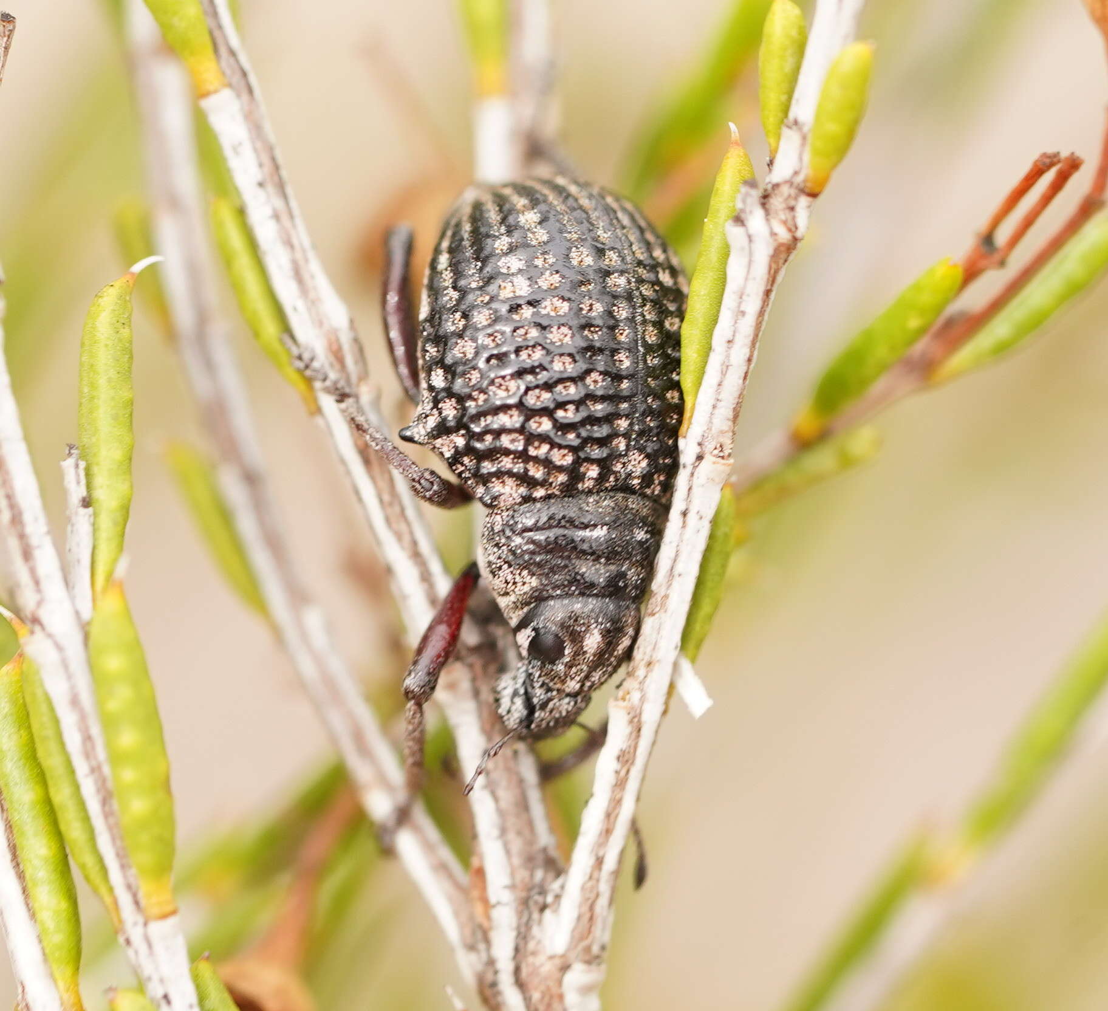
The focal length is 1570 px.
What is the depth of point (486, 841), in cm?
3.0
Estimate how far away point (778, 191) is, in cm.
2.6
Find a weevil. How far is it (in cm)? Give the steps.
Position in the image: (544, 429)
Edges: (540, 181), (544, 735)
Size in pixels = √((544 - 540)² + (735 - 181)²) = 554 px
Real size ≈ 1.2 cm
Depth = focal length · real size / size in pixels = 1570 · 1.2 / 554 = 3.4 cm
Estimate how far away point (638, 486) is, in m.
0.035
